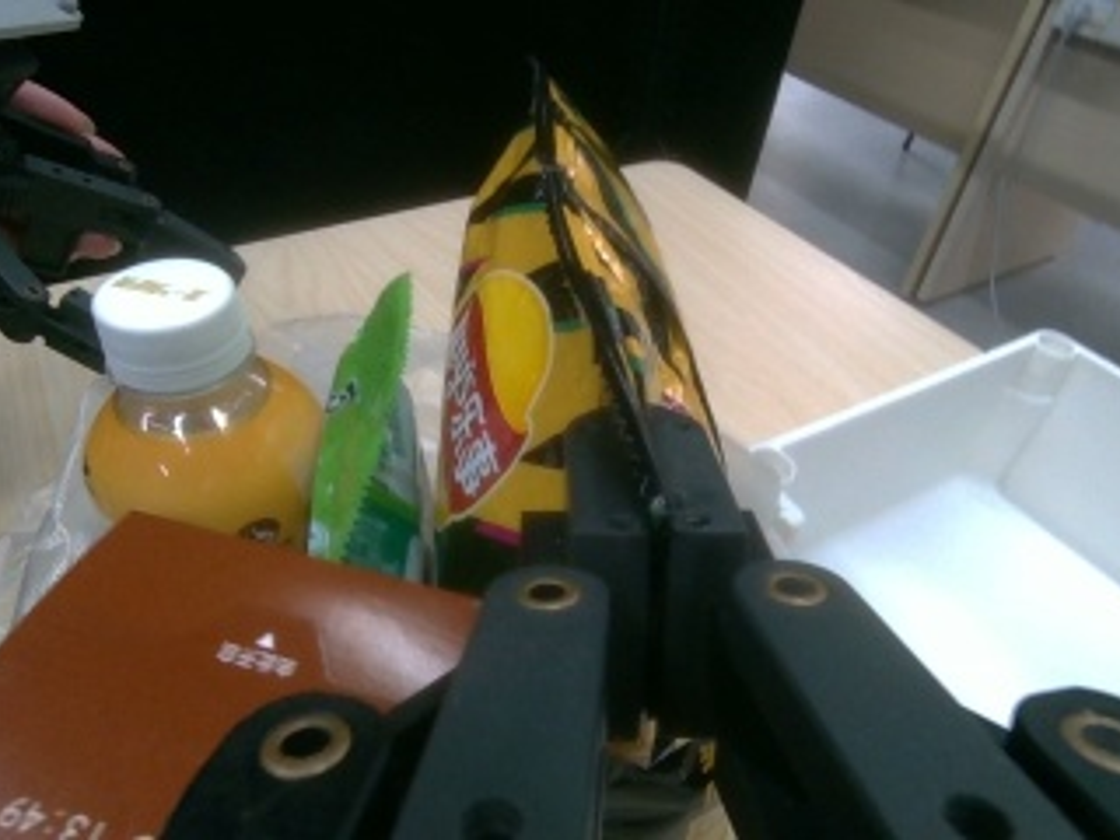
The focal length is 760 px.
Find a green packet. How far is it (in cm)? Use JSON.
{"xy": [386, 509], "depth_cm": 16.4}
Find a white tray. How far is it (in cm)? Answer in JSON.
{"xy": [1058, 526], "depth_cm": 35.7}
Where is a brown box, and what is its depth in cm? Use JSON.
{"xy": [197, 624], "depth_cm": 8.5}
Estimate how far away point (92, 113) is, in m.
1.082
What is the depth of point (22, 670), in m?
0.080
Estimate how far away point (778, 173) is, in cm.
225.4
